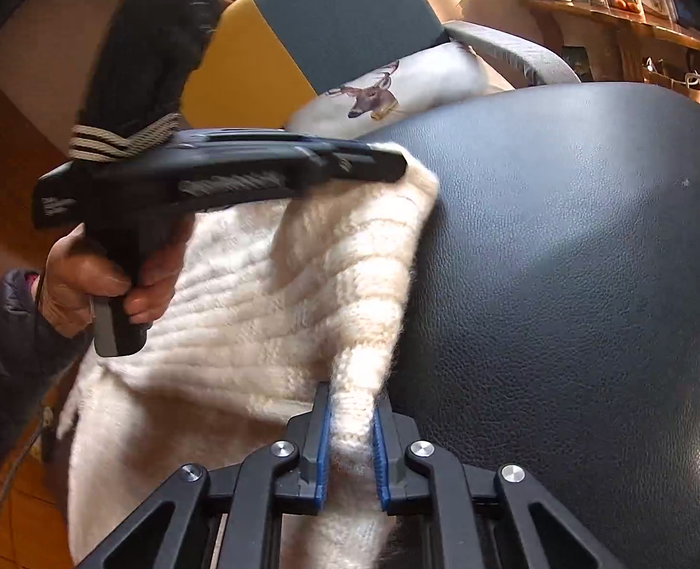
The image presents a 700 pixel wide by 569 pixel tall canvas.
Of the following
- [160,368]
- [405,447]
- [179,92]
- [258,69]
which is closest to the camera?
[405,447]

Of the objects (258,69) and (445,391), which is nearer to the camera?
(445,391)

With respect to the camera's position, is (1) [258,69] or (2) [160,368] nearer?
(2) [160,368]

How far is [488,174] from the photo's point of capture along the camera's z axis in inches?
6.22

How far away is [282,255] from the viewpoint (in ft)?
0.560

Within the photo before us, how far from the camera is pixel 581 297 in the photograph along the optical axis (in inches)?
3.74

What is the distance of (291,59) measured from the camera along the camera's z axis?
1.973 feet

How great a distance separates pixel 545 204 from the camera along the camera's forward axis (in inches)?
4.99

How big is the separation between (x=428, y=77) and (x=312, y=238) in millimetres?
511

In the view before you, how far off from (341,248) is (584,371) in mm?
116

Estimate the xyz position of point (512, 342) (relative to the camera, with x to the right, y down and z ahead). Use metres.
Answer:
(0.063, 0.021, 0.102)

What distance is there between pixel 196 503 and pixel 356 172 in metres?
0.142

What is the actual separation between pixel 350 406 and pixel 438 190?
132 millimetres

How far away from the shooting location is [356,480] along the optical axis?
89mm

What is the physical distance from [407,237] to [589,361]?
98 millimetres

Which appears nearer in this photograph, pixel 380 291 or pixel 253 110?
pixel 380 291

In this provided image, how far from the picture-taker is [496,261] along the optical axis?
0.410 feet

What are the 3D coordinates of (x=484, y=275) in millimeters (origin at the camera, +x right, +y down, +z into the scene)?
(60, -5, 124)

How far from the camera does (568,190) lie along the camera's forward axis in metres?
0.124

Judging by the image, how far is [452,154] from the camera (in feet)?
0.605

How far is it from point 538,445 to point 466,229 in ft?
0.349

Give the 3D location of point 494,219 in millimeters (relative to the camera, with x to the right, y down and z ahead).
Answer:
(73, -34, 138)

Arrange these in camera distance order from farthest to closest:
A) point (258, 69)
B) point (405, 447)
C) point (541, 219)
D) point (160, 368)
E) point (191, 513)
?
point (258, 69) → point (160, 368) → point (541, 219) → point (405, 447) → point (191, 513)
